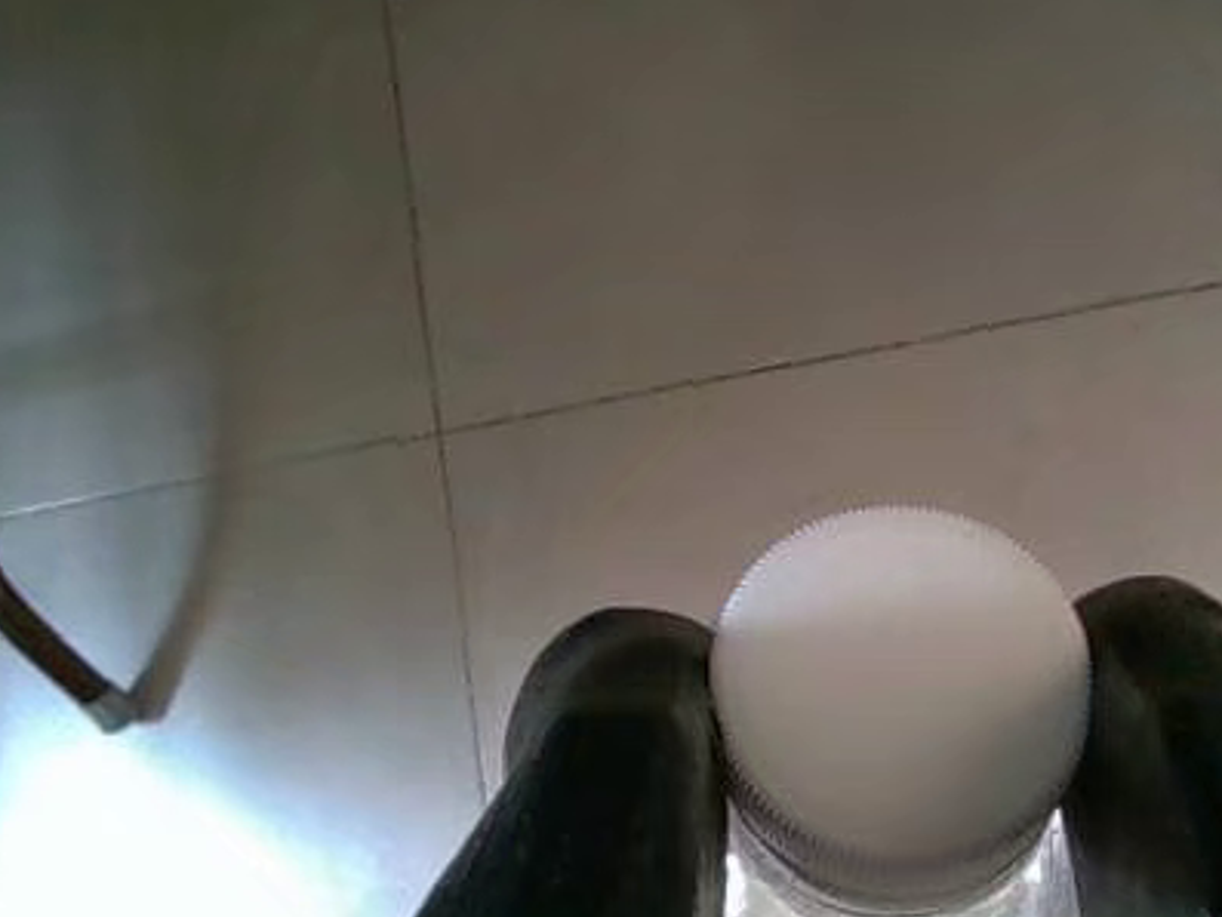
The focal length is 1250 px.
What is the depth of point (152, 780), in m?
0.76
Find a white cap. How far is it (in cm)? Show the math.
Pixel: (897, 666)
Edge pixels: (900, 509), (900, 909)
Size in the image = 909 - 509 = 400 px
True size ≈ 2.9 cm
Depth = focal length × true size / size in the image = 1250 × 2.9 / 400 = 9.1 cm
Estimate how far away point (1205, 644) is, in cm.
8.1
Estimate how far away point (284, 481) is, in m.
0.77
